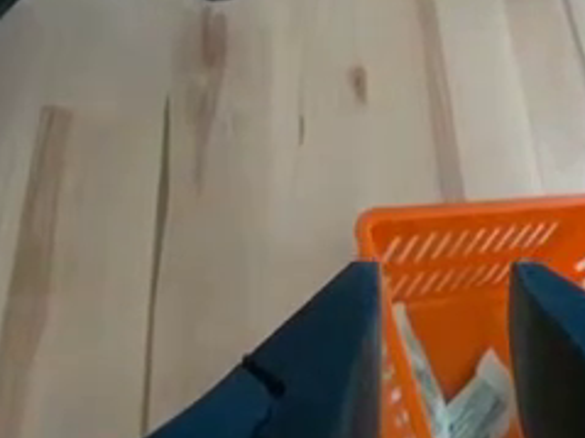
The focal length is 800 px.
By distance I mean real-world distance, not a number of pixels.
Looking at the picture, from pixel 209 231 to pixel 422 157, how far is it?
10.5 cm

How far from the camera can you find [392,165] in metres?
0.339

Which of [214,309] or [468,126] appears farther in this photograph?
[468,126]

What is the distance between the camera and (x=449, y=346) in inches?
11.92

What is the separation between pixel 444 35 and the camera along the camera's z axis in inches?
15.37

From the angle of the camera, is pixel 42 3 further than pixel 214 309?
Yes

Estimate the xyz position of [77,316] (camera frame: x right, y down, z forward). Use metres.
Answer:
(-0.067, 0.030, 0.265)

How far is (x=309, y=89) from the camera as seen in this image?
0.343m

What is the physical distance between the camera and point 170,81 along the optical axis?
32.0 cm

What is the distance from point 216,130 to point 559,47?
0.691ft

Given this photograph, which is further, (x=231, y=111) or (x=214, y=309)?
(x=231, y=111)

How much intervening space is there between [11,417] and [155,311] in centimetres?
5.3

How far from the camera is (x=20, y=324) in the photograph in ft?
0.847

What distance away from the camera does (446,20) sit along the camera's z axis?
396mm

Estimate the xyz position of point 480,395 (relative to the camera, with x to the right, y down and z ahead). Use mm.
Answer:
(69, 64, 289)

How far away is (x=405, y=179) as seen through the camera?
337 millimetres

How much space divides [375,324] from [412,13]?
12.85 inches
